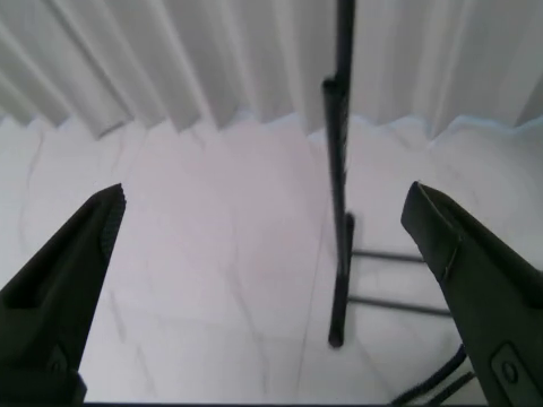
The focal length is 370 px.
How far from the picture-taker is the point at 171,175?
1.387m

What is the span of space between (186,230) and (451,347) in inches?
33.32

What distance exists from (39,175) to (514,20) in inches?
67.84

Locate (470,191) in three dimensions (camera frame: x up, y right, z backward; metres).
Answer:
(0.035, 0.593, -1.175)

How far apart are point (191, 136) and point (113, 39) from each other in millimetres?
456

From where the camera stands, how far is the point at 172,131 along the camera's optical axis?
1.504 m

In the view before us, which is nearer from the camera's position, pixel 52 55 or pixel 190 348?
pixel 190 348

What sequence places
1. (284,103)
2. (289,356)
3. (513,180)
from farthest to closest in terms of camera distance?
(284,103) > (513,180) > (289,356)

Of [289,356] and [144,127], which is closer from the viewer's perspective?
[289,356]

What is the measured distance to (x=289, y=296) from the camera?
109.1 cm

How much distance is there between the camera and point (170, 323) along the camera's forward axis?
1.096 metres

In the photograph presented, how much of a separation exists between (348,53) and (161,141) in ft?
3.842

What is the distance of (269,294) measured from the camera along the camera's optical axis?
3.614ft

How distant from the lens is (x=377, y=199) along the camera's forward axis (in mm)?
1210

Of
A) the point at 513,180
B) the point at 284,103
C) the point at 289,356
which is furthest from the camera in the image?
the point at 284,103

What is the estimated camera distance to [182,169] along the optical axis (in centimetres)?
139.6

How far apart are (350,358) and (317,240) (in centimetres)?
35.1

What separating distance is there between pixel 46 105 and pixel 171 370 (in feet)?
4.194

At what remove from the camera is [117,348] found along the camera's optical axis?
42.35 inches

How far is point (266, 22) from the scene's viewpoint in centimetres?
108.6

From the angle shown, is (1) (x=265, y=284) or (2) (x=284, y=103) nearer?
(1) (x=265, y=284)

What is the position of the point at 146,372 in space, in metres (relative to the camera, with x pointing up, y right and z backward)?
(-0.493, -0.366, -1.031)

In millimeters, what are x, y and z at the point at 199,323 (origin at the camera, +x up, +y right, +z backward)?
(-363, -219, -1086)
